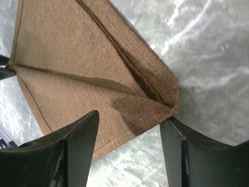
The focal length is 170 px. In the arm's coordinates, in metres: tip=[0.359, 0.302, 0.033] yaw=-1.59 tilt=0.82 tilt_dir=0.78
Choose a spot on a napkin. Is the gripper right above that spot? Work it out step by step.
Napkin: at (84, 70)
Spot straight below the gripper: (136, 109)
Gap right in the image ≈ -0.078 m
Gap up in the image ≈ 0.027 m
Image right, in the arm's axes = (cos(yaw), sin(yaw)) = (cos(-1.59), sin(-1.59)) = (-0.019, -1.000)
Image up, in the arm's axes = (-sin(yaw), cos(yaw)) = (1.000, -0.019)
Move = gap right × image right + gap up × image up = -0.078 × (-0.019, -1.000) + 0.027 × (1.000, -0.019) = (0.028, 0.077) m
Goal = tip + move = (0.359, 0.302) + (0.028, 0.077) = (0.387, 0.379) m
Distance to move = √(0.028² + 0.077²) = 0.082 m
Lined up (within 0.02 m)? 0.082 ≥ 0.02, so no
